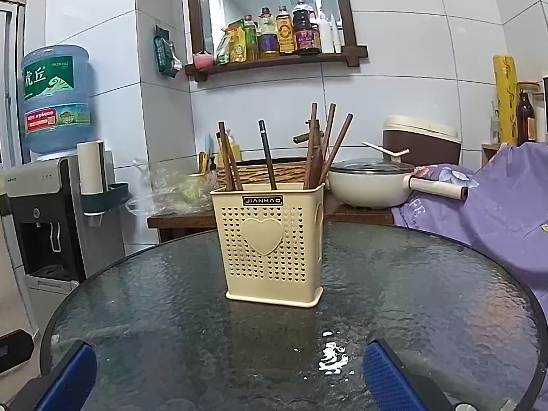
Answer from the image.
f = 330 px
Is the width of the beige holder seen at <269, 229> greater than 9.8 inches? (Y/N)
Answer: N.
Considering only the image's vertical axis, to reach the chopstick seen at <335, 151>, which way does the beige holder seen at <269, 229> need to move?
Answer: Up.
